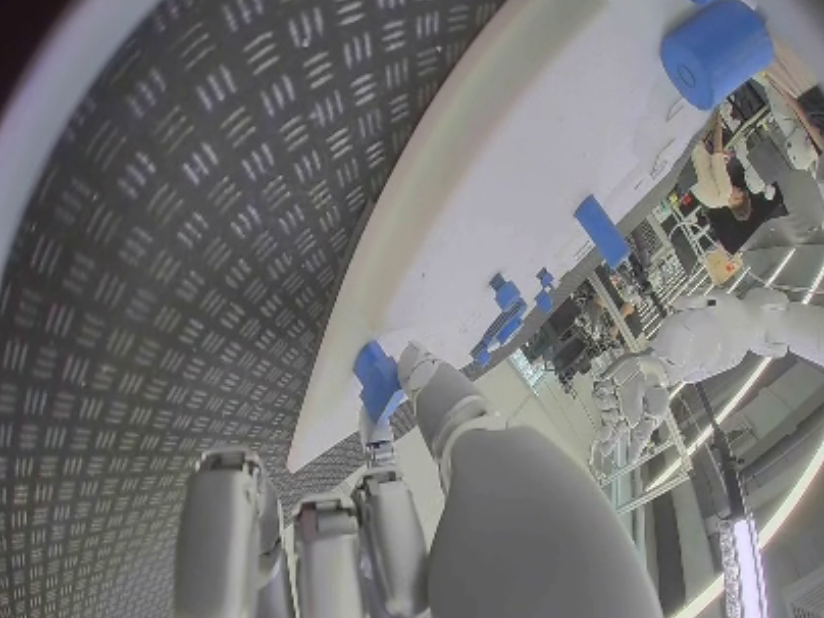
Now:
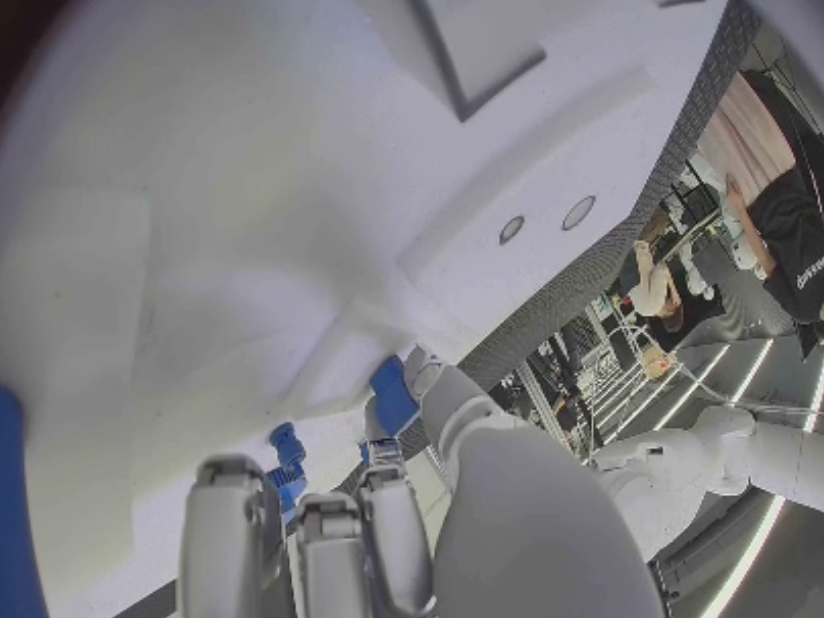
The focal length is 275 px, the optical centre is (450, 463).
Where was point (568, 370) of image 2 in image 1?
[638, 266]
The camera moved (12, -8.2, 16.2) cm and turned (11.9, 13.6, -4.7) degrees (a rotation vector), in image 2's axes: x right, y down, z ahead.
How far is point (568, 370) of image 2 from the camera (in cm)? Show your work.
In image 1: (638, 266)
Lens distortion: too large to triangulate
Depth by eye ≈ 67.9 cm
